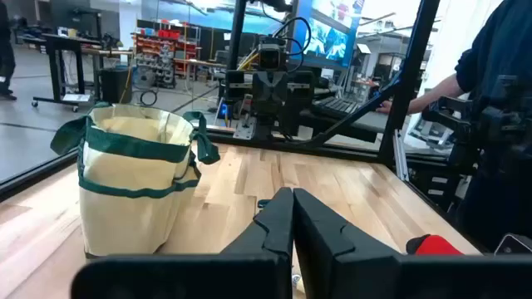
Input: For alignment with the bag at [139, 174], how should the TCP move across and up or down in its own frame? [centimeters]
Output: left: 15 cm, down: 7 cm
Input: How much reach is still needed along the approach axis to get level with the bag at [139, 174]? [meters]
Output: around 0.17 m
